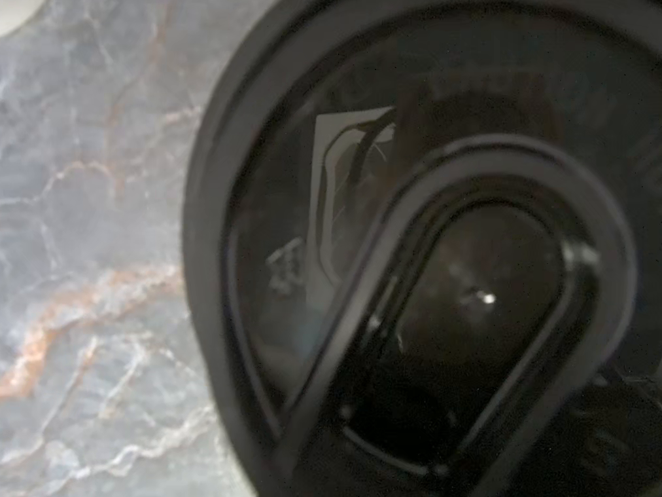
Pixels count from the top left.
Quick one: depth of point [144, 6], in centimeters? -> 11.4 cm
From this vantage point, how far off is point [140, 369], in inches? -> 4.9 in
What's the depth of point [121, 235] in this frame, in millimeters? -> 123 mm
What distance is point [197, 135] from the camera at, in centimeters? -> 11.0 cm
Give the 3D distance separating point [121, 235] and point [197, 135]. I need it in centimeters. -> 3.2 cm
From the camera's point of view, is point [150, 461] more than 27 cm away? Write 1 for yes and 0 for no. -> 0
